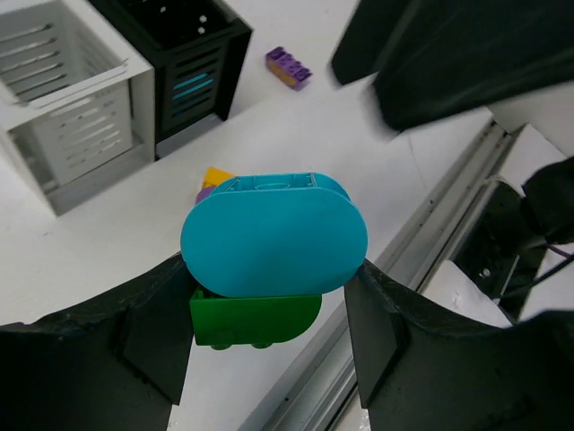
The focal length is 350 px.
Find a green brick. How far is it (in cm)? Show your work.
Pixel: (256, 320)
Opposite edges: (192, 318), (310, 325)
Apparent size = √((310 − 192)² + (325 − 318)²) = 118 px
Actual size ≈ 4.3 cm
Depth = focal length × actual size ÷ apparent size = 350 × 4.3 ÷ 118 = 12.8 cm
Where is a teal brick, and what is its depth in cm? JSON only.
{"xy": [273, 235], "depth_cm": 11.8}
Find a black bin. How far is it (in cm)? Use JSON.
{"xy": [178, 54], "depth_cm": 28.0}
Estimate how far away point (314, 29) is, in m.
0.573
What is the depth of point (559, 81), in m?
0.069
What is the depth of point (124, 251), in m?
0.325
